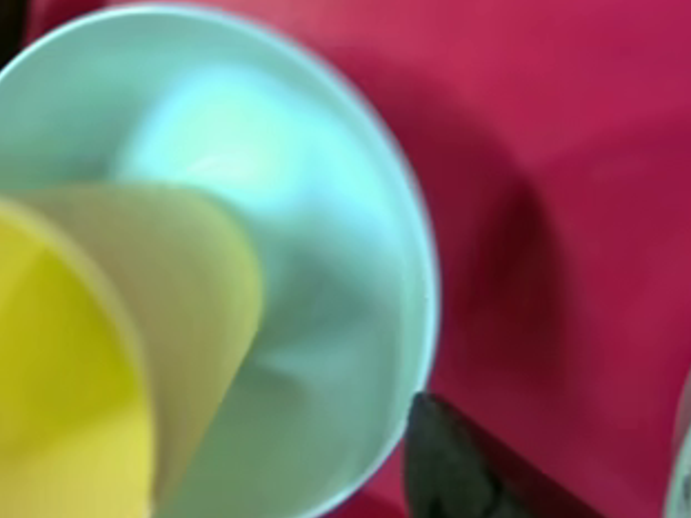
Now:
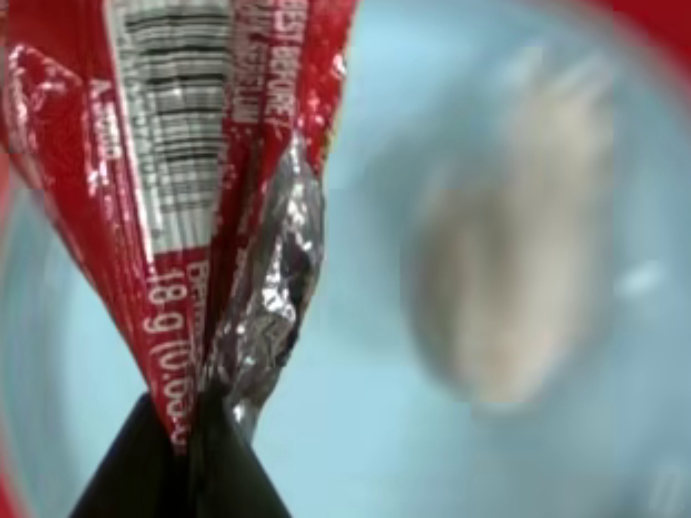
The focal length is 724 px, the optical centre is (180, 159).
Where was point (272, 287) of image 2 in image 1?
moved
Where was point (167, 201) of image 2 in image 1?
out of view
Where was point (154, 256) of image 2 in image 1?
moved
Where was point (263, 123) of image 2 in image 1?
moved
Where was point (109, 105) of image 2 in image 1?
out of view
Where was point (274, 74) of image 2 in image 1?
moved
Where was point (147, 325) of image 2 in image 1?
moved
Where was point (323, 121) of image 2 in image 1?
moved
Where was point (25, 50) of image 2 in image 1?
moved
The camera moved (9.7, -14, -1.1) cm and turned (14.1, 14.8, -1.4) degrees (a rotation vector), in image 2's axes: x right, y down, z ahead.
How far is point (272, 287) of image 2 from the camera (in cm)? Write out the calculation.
In image 1: it moved, so can't triangulate
Depth ~ 8.3 cm
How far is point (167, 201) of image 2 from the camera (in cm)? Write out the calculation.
In image 1: out of view, so can't triangulate
Depth ~ 8.0 cm
